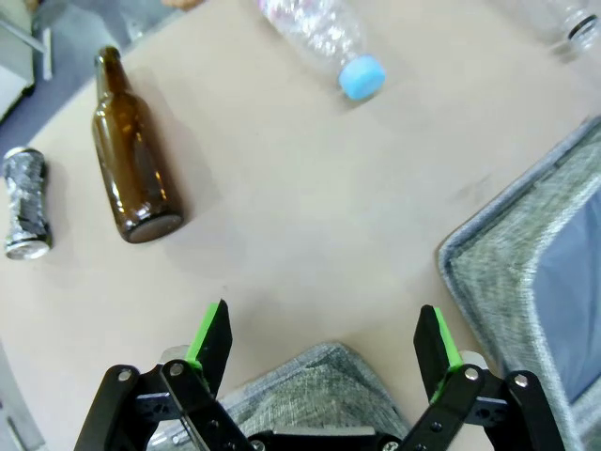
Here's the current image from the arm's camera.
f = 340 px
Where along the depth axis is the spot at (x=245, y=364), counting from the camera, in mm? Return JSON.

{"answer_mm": 254}

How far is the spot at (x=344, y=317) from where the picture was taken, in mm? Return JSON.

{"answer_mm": 246}

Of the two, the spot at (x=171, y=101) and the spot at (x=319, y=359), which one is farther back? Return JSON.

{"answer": "spot at (x=171, y=101)"}

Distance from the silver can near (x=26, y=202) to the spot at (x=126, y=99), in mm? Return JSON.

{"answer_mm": 156}

